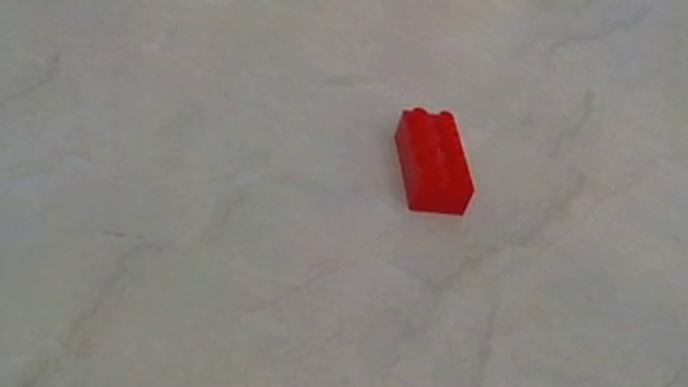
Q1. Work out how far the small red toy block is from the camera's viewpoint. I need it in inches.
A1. The small red toy block has a depth from the camera of 15.9 inches.

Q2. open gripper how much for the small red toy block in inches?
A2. The physical width of the small red toy block comes out to 1.4 inches.

